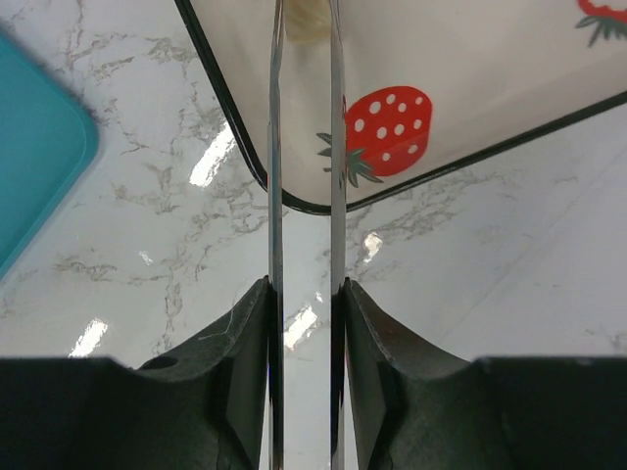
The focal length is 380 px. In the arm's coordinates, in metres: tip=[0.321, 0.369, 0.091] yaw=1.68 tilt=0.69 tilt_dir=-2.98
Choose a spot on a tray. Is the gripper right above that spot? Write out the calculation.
Tray: at (456, 82)
Spot straight below the gripper: (312, 247)
Gap right in the image ≈ 0.075 m
Gap up in the image ≈ 0.090 m
Image right, in the arm's axes = (cos(yaw), sin(yaw)) = (cos(1.68), sin(1.68)) = (-0.109, 0.994)
Image up, in the arm's axes = (-sin(yaw), cos(yaw)) = (-0.994, -0.109)
Move = gap right × image right + gap up × image up = 0.075 × (-0.109, 0.994) + 0.090 × (-0.994, -0.109) = (-0.098, 0.065) m
New position = tip + move = (0.321, 0.369) + (-0.098, 0.065) = (0.223, 0.434) m
Length of the move = √((-0.098)² + 0.065²) = 0.118 m
Lined up (within 0.02 m)? 0.118 ≥ 0.02, so no
